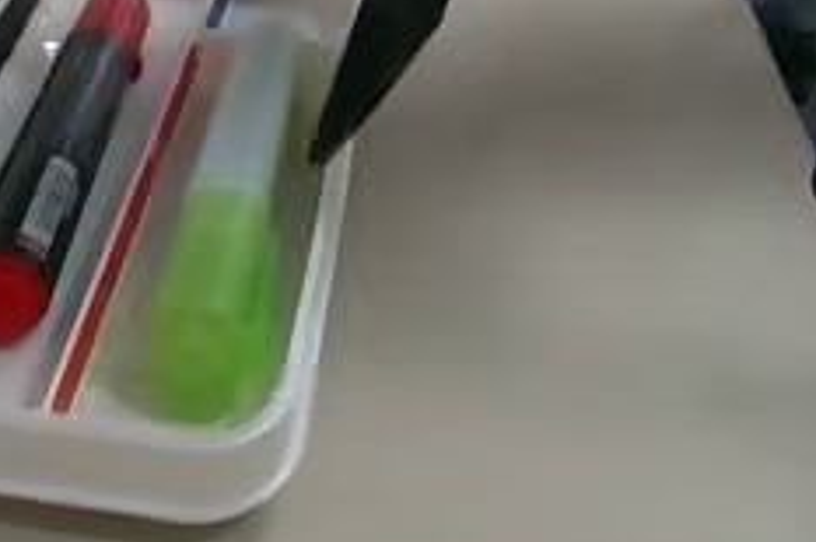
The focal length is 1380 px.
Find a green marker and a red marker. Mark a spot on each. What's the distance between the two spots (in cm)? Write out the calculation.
Green marker: at (211, 344), depth ≈ 21.8 cm
Red marker: at (1, 277), depth ≈ 23.2 cm
Difference in the image plane ≈ 3.7 cm
Depth difference = 23.2 - 21.8 = 1.4 cm
Distance = sqrt(difference in the image plane^2 + depth difference^2) = sqrt(3.7^2 + 1.4^2) = 4.0 cm
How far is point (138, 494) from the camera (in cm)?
20.1
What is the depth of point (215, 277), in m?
0.23
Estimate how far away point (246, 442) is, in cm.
20.2
